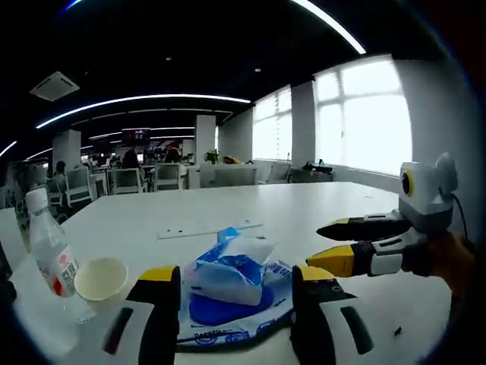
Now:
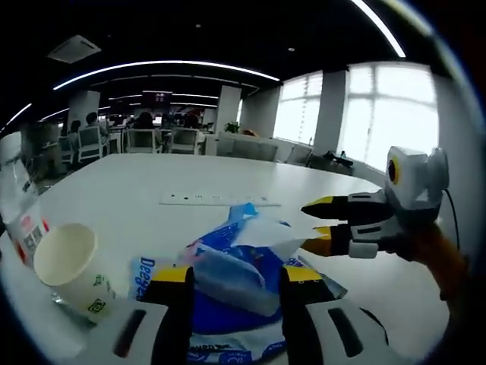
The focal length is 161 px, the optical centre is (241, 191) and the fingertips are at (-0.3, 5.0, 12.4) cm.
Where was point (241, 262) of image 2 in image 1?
[227, 267]
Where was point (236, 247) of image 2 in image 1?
[222, 258]
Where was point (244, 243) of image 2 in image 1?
[227, 254]
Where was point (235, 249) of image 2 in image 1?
[221, 259]
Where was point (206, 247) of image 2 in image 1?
[202, 261]
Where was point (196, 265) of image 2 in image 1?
[197, 276]
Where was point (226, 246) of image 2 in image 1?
[215, 259]
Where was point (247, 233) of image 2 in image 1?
[230, 248]
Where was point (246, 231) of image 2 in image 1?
[229, 247]
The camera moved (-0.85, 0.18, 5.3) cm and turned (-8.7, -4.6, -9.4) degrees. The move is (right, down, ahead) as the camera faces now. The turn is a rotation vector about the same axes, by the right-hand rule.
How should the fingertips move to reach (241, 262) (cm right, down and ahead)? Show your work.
In image 1: (227, 267)
Lens distortion: too large to triangulate
Depth by eye ≈ 12.1 cm
Right of the camera ≈ 0.0 cm
Down from the camera ≈ 5.7 cm
Offset = (right, down, depth) - fingertips = (0.0, 5.7, 12.1) - (-0.3, 5.0, 12.4) = (0.3, 0.7, -0.3) cm
Would the fingertips close on that exact spot? yes
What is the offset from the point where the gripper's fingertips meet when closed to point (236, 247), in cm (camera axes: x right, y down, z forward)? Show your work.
In image 1: (222, 258)
Lens distortion: too large to triangulate
Depth by eye ≈ 13.2 cm
Right of the camera ≈ -0.5 cm
Down from the camera ≈ 4.8 cm
Offset = (right, down, depth) - fingertips = (-0.5, 4.8, 13.2) - (-0.3, 5.0, 12.4) = (-0.2, -0.2, 0.8) cm
Would the fingertips close on that exact spot? maybe
